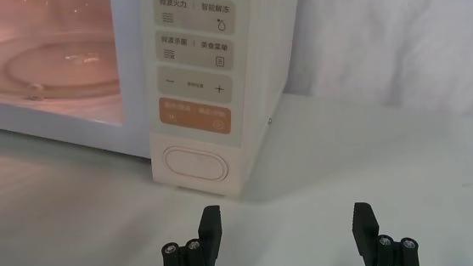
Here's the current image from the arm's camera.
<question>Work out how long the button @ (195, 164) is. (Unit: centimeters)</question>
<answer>5.6 centimeters</answer>
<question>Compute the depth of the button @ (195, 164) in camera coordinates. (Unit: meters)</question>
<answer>0.280 meters</answer>
